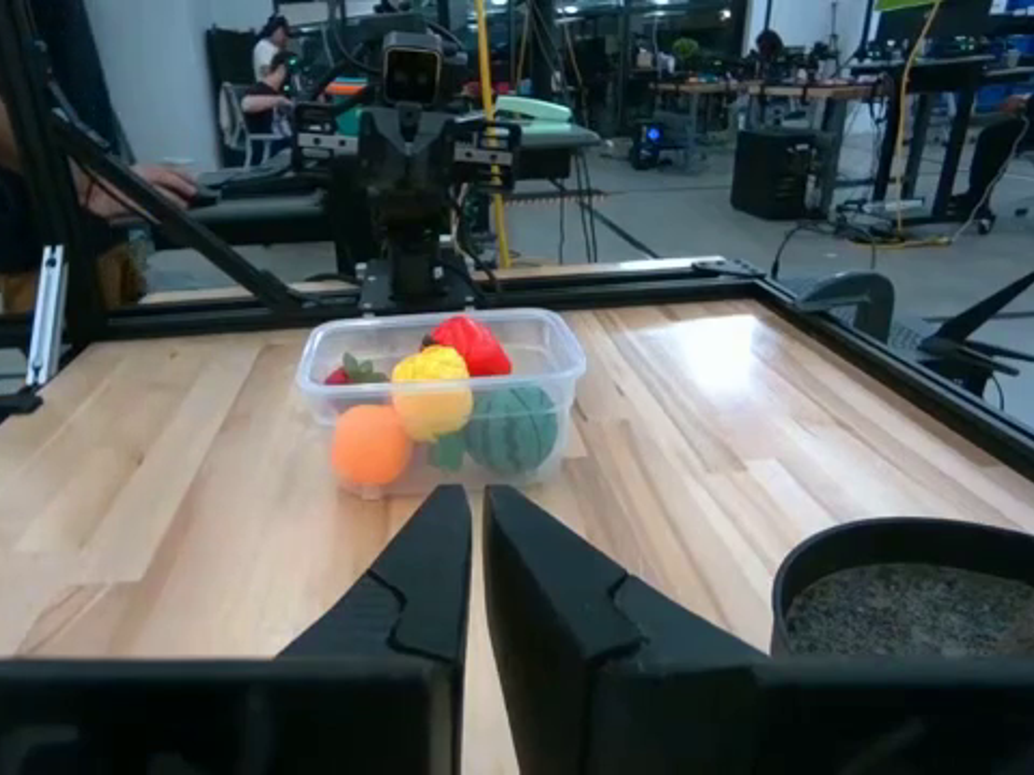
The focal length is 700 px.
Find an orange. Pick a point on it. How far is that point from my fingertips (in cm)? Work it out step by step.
Where the fingertips would meet: at (486, 512), depth: about 10.9 cm
Orange: at (371, 444), depth: about 41.8 cm
Ahead = object depth - fingertip depth = 41.8 - 10.9 = 30.9 cm
Right of the fingertips: about -3.9 cm
Down from the fingertips: about 1.2 cm
Straight-line distance = sqrt(ahead^2 + right^2 + down^2) = sqrt(30.9^2 + (-3.9)^2 + 1.2^2) = 31.2 cm
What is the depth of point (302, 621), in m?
0.351
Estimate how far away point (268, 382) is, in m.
0.630
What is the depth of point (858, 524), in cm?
23.9
